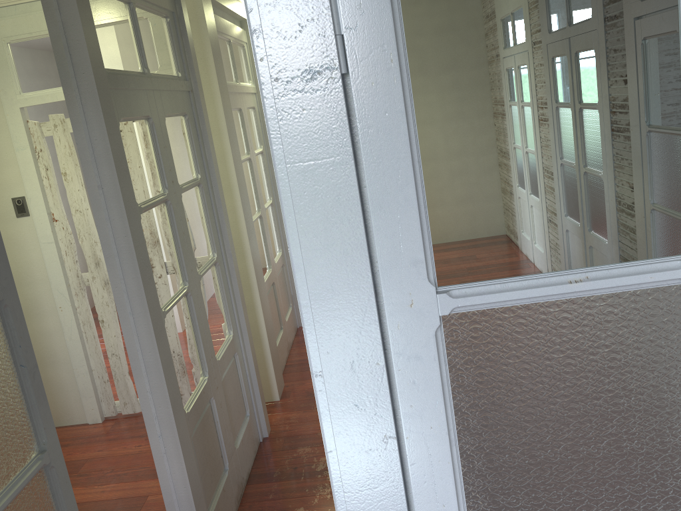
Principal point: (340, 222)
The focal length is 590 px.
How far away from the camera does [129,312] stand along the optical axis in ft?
7.09

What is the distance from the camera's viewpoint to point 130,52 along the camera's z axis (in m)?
5.38

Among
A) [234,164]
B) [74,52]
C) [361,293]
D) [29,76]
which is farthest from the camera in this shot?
[29,76]

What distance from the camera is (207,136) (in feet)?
10.6

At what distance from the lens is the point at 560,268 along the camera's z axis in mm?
846

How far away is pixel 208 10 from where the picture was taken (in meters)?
3.61

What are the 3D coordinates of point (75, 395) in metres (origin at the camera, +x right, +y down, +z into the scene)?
(-1.84, 1.20, 4.09)

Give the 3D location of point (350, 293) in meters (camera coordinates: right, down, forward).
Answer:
(0.01, 0.10, 0.84)

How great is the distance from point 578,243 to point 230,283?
2711 mm

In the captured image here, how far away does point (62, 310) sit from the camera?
3941 mm

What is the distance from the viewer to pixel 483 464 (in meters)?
0.92

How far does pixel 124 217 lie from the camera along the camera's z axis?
2.09 m

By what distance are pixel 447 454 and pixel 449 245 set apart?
32 centimetres

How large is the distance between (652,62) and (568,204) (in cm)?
21

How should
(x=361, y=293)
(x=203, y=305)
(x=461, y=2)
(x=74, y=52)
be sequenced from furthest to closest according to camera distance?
(x=203, y=305) > (x=74, y=52) > (x=361, y=293) > (x=461, y=2)

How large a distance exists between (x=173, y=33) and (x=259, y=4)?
2471 millimetres

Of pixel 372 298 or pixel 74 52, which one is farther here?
pixel 74 52

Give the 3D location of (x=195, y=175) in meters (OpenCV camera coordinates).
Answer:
(-0.77, -0.25, 3.12)

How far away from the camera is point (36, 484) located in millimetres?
1426

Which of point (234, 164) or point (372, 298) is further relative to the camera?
point (234, 164)

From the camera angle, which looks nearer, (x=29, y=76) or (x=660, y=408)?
(x=660, y=408)

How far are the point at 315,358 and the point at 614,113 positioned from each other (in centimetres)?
55

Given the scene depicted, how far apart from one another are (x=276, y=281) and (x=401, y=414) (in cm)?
381
